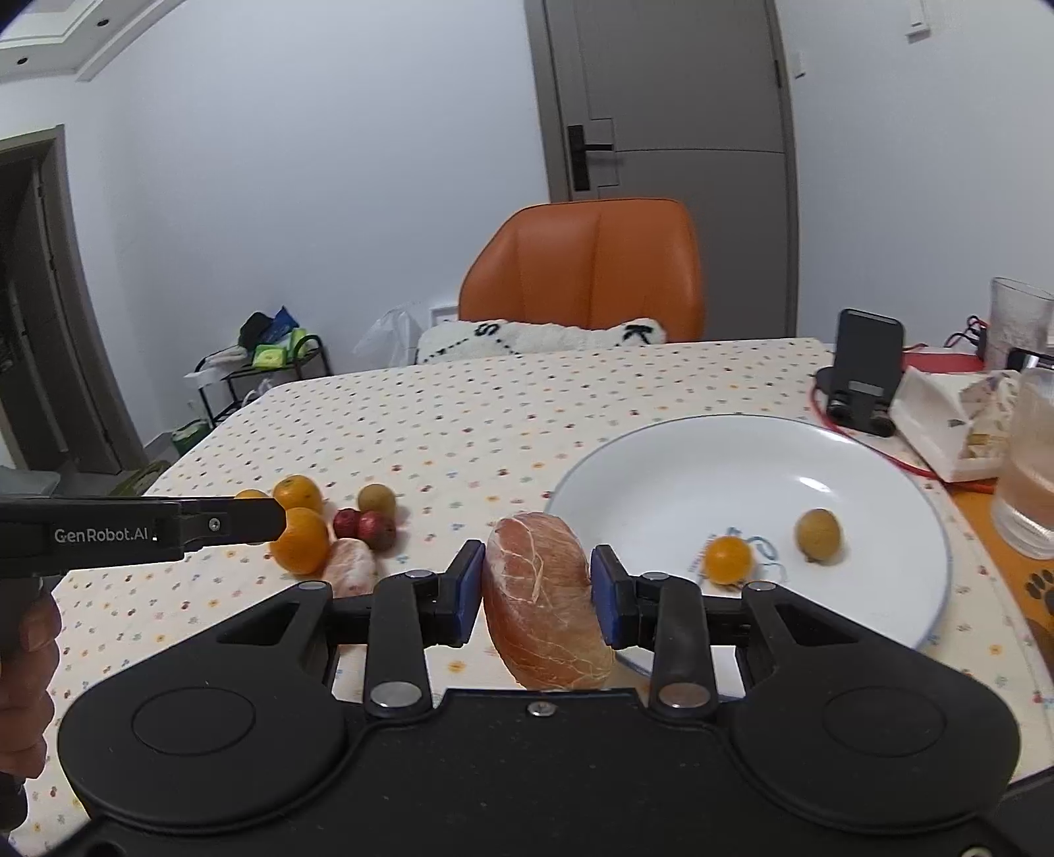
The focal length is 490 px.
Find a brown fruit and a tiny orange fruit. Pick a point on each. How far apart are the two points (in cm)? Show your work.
Brown fruit: pixel (375, 528), depth ≈ 27.7 cm
Tiny orange fruit: pixel (302, 548), depth ≈ 25.7 cm
Offset in the image plane ≈ 4.2 cm
Depth offset = 27.7 - 25.7 = 2.0 cm
Total distance = √(offset in the image plane² + depth offset²) = √(4.2² + 2.0²) = 4.7 cm
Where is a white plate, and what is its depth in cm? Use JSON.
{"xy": [657, 492], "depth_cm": 28.4}
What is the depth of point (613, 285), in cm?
81.3
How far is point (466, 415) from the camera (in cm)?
44.4
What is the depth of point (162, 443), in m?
2.195
